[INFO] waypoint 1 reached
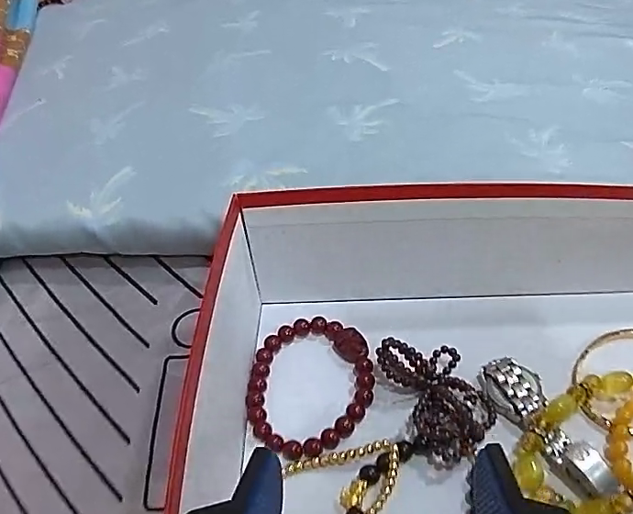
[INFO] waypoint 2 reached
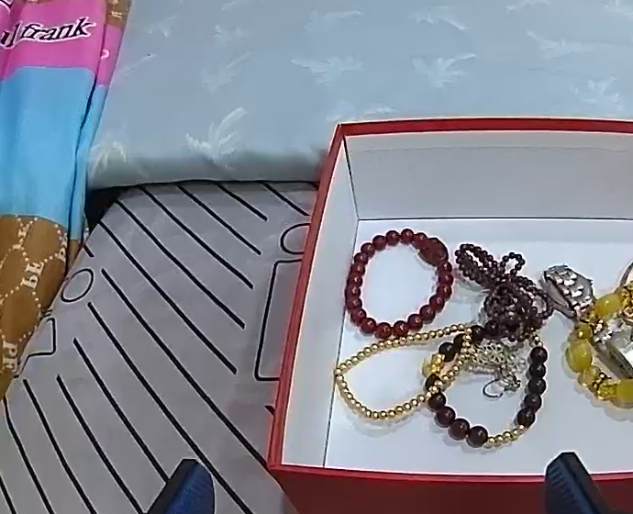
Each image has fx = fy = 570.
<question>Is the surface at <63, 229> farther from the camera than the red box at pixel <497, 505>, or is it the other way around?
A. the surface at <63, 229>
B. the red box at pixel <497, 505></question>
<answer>A</answer>
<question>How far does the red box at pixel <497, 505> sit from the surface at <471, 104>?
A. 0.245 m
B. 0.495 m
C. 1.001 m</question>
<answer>A</answer>
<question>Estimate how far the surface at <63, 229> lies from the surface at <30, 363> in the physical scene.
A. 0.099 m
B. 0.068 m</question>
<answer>A</answer>
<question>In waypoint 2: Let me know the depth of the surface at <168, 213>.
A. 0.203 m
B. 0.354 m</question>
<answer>B</answer>
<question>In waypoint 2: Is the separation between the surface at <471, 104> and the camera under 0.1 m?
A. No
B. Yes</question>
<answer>A</answer>
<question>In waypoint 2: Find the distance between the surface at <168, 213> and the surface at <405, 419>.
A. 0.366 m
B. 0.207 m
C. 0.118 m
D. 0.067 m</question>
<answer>B</answer>
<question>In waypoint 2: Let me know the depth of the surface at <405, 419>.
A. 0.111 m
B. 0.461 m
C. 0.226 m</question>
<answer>C</answer>
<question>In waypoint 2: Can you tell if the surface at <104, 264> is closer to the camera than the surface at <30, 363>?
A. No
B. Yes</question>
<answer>A</answer>
